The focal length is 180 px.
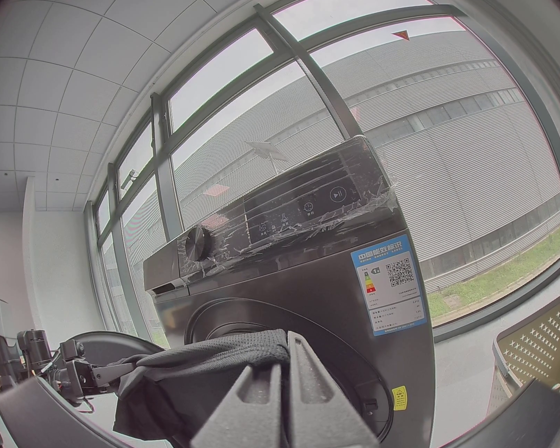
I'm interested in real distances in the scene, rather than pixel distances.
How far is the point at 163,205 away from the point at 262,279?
151.2 cm

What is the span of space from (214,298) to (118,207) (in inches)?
113.90

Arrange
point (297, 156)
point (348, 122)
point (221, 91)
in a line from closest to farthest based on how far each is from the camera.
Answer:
point (348, 122)
point (297, 156)
point (221, 91)

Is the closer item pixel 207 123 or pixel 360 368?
pixel 360 368

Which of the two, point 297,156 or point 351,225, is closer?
point 351,225

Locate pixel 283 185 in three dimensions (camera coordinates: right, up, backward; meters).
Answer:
(0.005, 0.050, -0.235)

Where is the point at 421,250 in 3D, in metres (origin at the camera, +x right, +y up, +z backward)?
(0.724, -0.123, -0.767)

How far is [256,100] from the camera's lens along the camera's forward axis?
1199 mm

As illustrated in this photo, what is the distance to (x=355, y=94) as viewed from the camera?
88.6 cm

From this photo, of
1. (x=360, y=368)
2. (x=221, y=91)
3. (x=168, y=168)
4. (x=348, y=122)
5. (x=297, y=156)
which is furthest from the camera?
(x=168, y=168)

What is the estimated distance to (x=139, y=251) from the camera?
185.0 centimetres

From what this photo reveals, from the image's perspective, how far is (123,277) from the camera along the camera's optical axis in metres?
1.945

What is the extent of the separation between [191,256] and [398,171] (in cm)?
98.3

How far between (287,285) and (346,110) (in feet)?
3.024

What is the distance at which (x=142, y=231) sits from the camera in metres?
1.803

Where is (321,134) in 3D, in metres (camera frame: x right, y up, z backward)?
(0.241, 0.530, -1.004)

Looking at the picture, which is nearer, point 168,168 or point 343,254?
point 343,254

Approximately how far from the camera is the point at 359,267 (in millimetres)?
191

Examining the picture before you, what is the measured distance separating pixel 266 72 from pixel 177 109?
3.588 feet

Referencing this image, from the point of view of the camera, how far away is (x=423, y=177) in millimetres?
762

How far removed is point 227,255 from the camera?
0.861ft

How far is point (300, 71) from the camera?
106.7 cm

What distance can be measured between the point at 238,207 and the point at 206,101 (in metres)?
1.624
